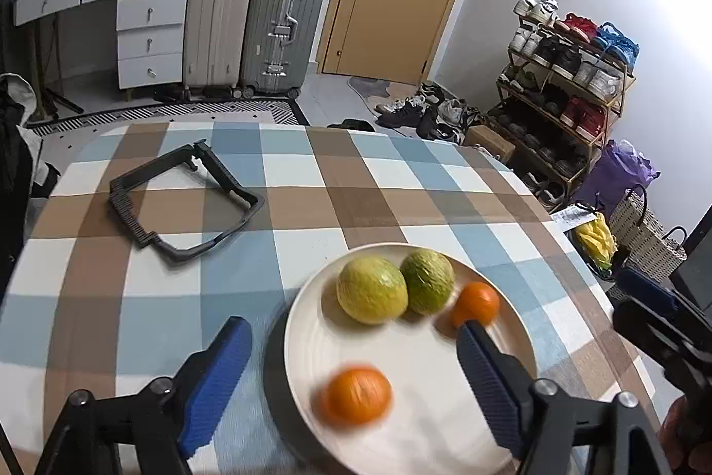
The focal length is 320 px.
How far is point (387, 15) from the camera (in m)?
1.850
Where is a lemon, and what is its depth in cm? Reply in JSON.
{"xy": [372, 293], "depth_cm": 20.7}
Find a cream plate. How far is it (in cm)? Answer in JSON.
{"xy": [432, 444], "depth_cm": 17.6}
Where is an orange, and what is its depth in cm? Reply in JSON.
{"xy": [478, 302], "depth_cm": 23.0}
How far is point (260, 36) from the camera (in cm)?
125.3
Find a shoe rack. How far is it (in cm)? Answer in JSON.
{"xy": [569, 37], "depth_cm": 103.5}
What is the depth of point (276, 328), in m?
0.217
